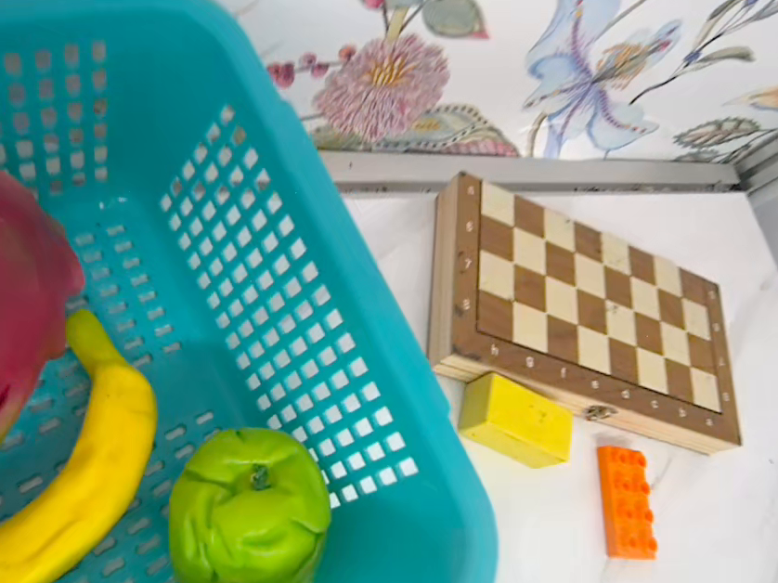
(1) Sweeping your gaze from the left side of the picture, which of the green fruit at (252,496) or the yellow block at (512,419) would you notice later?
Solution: the yellow block
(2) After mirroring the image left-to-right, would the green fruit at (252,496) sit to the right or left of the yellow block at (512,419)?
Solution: right
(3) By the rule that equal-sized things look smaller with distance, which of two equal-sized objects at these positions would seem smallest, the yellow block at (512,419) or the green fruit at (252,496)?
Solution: the yellow block
